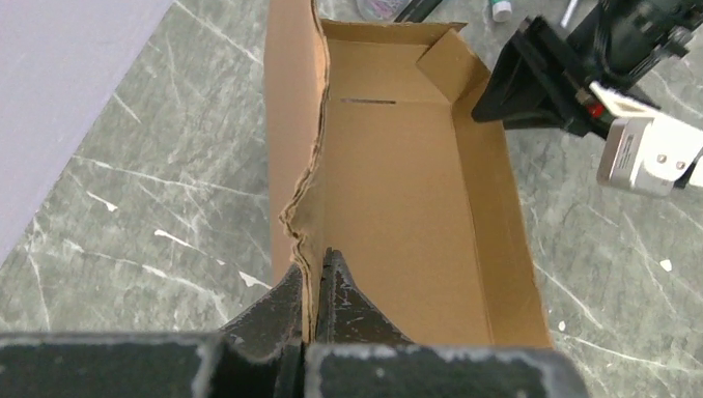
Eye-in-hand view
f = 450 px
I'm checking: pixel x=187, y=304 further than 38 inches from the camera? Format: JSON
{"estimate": false}
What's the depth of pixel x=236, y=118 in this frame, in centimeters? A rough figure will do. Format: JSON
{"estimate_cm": 52}
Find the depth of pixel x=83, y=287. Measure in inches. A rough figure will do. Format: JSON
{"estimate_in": 19}
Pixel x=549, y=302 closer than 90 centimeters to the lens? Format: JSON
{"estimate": true}
